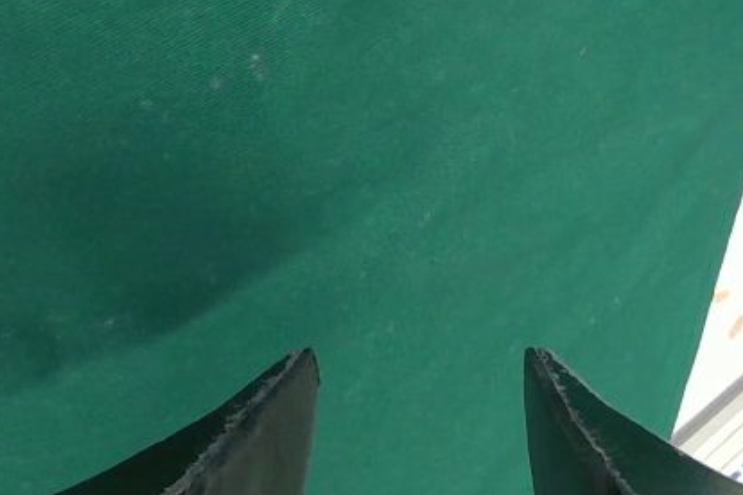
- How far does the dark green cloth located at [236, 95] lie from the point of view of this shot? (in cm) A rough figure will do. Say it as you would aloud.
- fifteen centimetres
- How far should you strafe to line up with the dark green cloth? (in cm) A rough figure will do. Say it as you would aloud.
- left by four centimetres
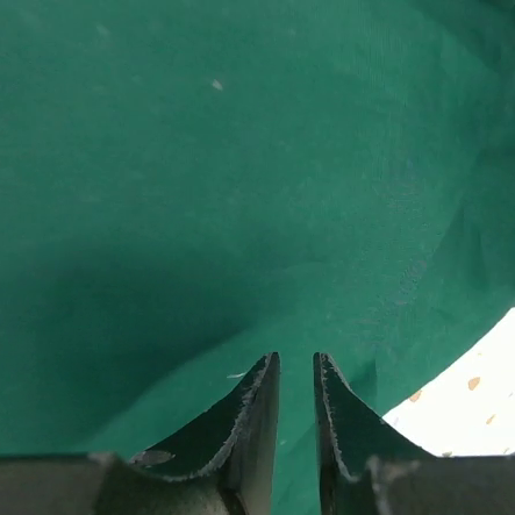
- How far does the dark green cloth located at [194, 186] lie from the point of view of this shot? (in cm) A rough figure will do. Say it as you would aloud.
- thirteen centimetres
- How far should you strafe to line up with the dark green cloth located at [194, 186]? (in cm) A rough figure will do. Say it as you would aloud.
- left by three centimetres
